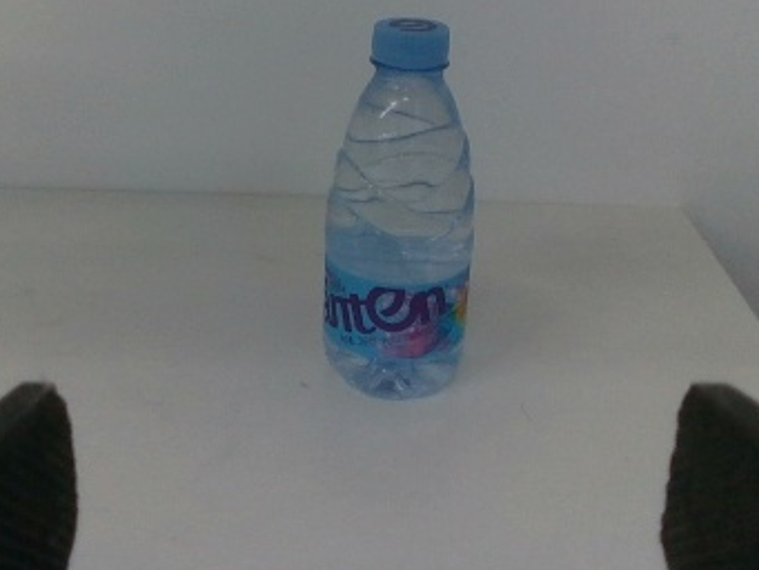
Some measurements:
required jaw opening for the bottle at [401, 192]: 6 cm.
